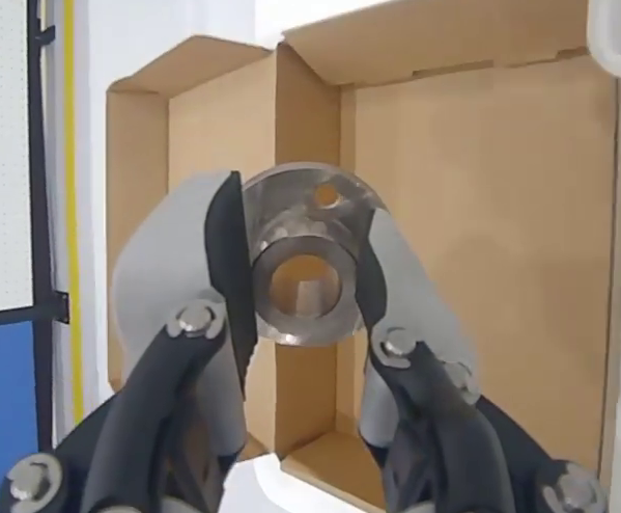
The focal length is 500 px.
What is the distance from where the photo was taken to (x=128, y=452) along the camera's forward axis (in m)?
0.07

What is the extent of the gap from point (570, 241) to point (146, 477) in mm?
295

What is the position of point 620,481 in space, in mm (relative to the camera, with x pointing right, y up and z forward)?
(178, -129, 298)

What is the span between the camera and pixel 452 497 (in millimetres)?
70

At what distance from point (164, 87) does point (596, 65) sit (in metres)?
0.36

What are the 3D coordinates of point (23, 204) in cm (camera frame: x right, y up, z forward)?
(-81.1, 14.6, 132.7)

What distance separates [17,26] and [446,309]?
1487 mm

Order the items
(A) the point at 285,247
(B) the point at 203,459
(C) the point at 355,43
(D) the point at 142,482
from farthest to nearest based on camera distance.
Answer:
(C) the point at 355,43, (A) the point at 285,247, (B) the point at 203,459, (D) the point at 142,482

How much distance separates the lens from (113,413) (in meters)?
0.08

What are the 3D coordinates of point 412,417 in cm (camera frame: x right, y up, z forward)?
(1.7, -2.7, 8.7)

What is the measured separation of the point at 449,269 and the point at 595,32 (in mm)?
172

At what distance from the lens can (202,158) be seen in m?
0.44

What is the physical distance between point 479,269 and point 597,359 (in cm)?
8.4

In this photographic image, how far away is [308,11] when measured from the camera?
0.40m

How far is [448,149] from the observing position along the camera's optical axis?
0.34 m

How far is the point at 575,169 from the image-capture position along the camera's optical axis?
0.973 ft

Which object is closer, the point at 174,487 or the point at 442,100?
the point at 174,487

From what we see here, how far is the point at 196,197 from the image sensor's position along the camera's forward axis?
12.1 centimetres

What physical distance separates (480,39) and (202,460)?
0.29 meters

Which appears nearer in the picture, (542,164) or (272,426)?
(542,164)

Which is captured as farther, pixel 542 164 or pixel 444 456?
pixel 542 164

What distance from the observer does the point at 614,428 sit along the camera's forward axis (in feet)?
0.97

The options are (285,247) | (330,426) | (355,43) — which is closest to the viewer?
(285,247)
